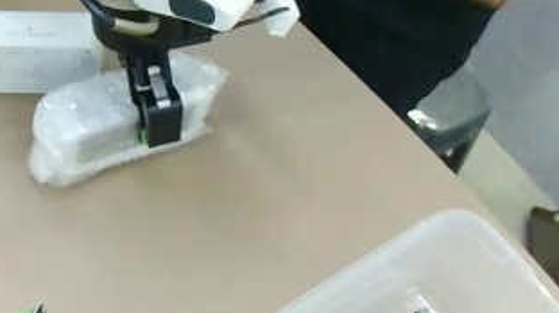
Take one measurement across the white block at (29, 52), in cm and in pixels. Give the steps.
Actual size ~ 7.7 cm
Opposite edges: (29, 92), (31, 13)
Size in pixels = sqrt((31 - 29)**2 + (92 - 13)**2) = 79 px
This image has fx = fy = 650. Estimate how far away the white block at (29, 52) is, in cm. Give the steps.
Depth = focal length * actual size / size in pixels = 650 * 7.7 / 79 = 63.4 cm
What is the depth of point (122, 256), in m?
0.537
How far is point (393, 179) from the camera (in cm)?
61.9
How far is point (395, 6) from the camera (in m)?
0.779
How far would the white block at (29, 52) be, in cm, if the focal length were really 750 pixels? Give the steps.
Depth = focal length * actual size / size in pixels = 750 * 7.7 / 79 = 73.1 cm
